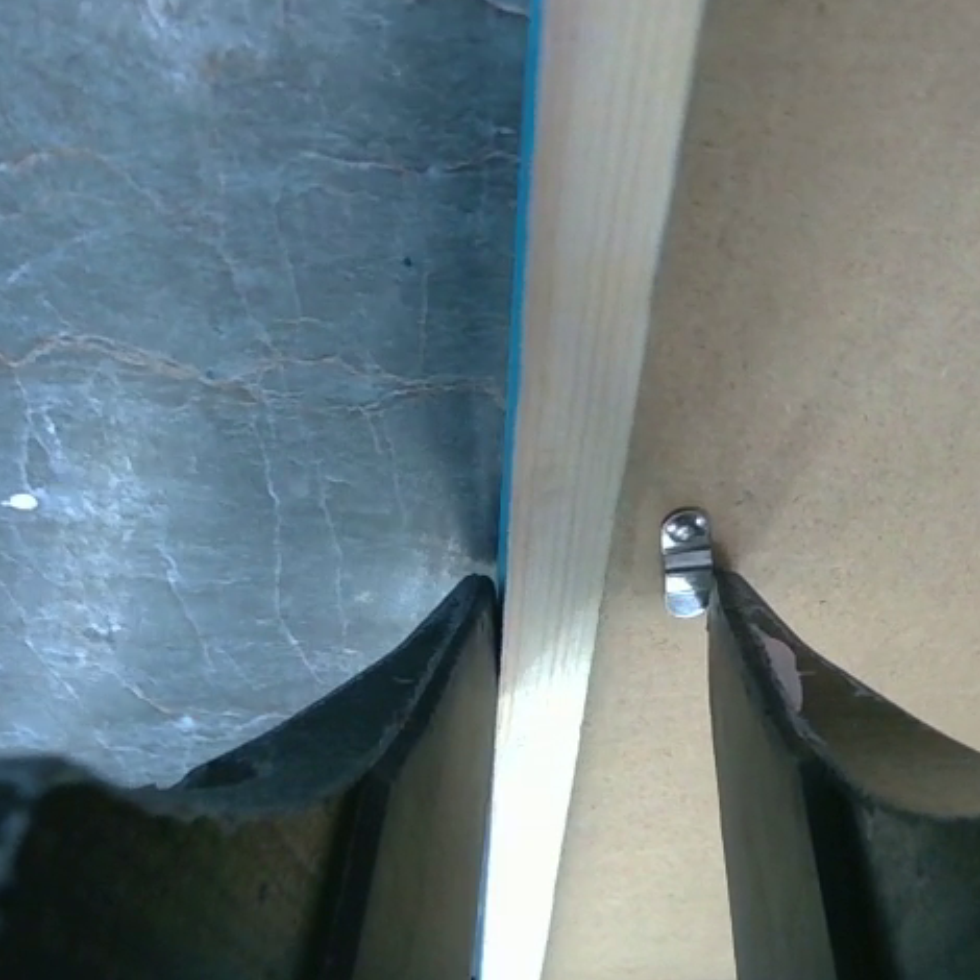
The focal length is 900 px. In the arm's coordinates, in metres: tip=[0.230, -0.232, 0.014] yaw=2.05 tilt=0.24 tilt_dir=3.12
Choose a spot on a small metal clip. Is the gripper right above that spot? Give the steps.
Small metal clip: at (689, 580)
Where the gripper would land: (603, 596)
Error right in the picture ≈ 0.014 m
Error up in the picture ≈ 0.003 m
Picture right, in the arm's axes = (cos(yaw), sin(yaw)) = (cos(2.05), sin(2.05)) = (-0.461, 0.887)
Picture up, in the arm's axes = (-sin(yaw), cos(yaw)) = (-0.887, -0.461)
Move = error right × picture right + error up × picture up = 0.014 × (-0.461, 0.887) + 0.003 × (-0.887, -0.461) = (-0.009, 0.011) m
Target = tip + move = (0.230, -0.232) + (-0.009, 0.011) = (0.221, -0.221) m
Distance to move = √((-0.009)² + 0.011²) = 0.014 m
Lined up (within 0.02 m)? 0.014 < 0.02, so yes
